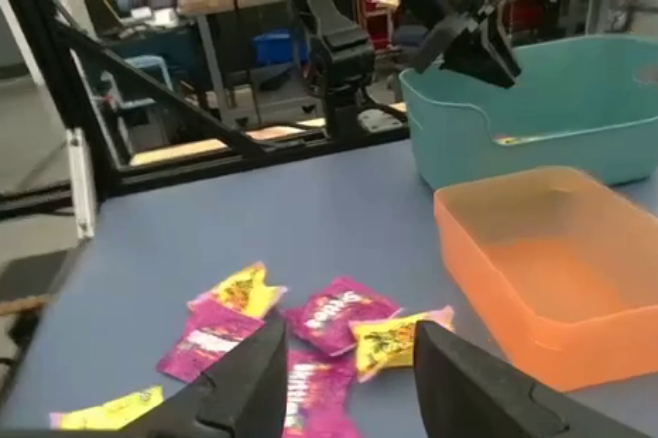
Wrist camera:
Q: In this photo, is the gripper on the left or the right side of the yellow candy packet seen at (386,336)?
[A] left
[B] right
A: A
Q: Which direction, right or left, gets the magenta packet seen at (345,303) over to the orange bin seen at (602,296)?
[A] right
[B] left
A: A
